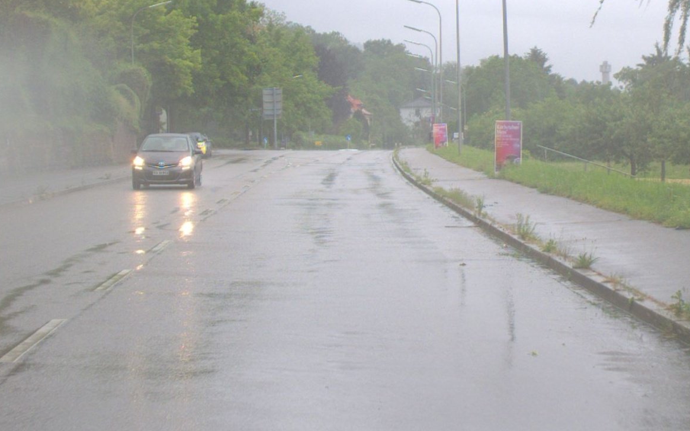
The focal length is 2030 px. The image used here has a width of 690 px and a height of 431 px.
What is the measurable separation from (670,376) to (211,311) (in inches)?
213

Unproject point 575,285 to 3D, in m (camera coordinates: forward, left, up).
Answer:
(19.93, -2.27, -0.68)

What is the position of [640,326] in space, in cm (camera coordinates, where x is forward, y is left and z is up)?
(1588, -231, -86)

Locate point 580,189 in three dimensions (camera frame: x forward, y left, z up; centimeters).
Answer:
(4114, -478, 53)

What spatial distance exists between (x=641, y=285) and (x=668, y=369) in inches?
217

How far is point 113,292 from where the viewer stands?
18533mm

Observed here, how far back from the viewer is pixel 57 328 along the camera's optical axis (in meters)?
15.6

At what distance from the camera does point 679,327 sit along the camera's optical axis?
50.0 feet

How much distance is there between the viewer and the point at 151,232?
1117 inches

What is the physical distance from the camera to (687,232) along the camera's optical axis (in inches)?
1002

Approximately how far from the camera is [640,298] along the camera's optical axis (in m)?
17.4

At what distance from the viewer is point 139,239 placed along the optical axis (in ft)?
88.6

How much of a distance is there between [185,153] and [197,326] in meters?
40.3

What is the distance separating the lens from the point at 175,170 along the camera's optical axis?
55.2m

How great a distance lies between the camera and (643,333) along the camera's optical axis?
603 inches
